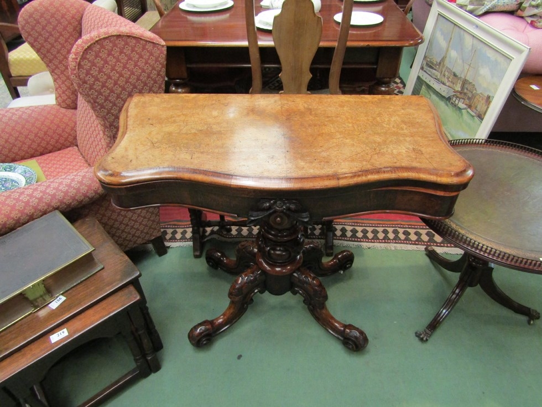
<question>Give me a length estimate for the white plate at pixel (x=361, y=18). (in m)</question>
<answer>0.22 m.</answer>
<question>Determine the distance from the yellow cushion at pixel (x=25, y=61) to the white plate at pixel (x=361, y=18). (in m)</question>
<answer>1.89 m.</answer>
